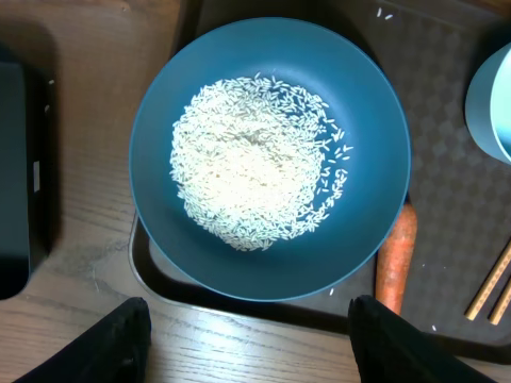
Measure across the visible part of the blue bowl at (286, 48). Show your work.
True span ≈ 20.5 cm
Edge pixels: (130, 159), (410, 159)
Apparent span = 410 − 130 = 280 px
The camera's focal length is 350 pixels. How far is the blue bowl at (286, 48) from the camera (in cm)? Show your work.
Distance from the camera = focal length × true span / apparent span = 350 × 20.5 / 280 = 25.6 cm
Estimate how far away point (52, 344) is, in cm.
30.8
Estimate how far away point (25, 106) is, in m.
0.238
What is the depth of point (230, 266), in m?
0.289
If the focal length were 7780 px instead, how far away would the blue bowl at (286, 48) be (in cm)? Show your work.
Distance from the camera = focal length × true span / apparent span = 7780 × 20.5 / 280 = 569.6 cm
